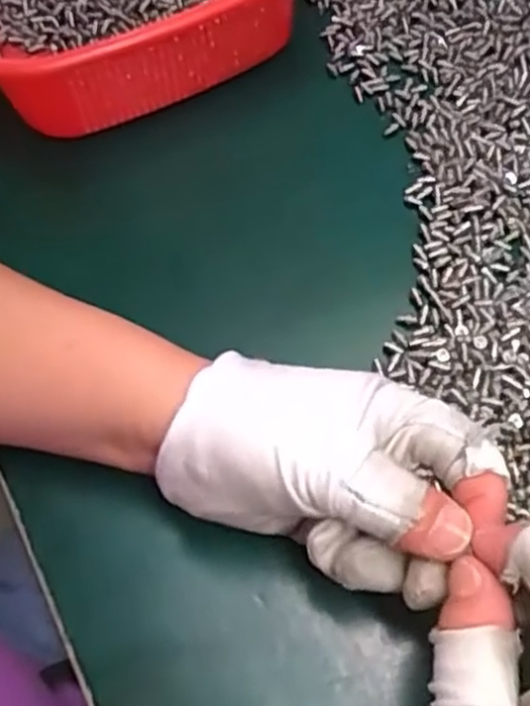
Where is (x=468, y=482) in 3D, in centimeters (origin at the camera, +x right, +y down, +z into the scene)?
(6.9, 4.3, 25.4)

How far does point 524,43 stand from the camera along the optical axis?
0.393 metres

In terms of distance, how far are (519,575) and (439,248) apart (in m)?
0.183

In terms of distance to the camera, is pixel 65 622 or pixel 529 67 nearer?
pixel 65 622

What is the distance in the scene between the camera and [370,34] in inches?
16.63

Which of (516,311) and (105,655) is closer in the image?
(105,655)

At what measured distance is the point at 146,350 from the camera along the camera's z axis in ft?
0.936

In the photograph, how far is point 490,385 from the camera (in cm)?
31.6

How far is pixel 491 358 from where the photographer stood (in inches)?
12.71

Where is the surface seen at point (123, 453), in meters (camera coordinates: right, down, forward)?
(-0.051, 0.036, 0.290)

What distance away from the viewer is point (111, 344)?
0.940ft

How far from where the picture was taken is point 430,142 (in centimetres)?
38.8

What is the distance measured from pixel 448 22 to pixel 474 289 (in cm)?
18.1

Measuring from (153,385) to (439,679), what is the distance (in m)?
0.132

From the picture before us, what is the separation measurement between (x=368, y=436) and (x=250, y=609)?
0.326 ft

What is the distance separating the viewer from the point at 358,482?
24.3cm

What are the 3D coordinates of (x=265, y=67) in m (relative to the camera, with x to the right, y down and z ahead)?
(0.000, -0.167, 0.421)

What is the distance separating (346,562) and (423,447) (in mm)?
46

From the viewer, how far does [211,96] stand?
0.413m

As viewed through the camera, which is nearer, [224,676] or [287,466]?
[287,466]

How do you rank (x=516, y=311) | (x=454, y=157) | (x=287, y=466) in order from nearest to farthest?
(x=287, y=466)
(x=516, y=311)
(x=454, y=157)

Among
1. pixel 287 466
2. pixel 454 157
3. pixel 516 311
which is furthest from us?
pixel 454 157
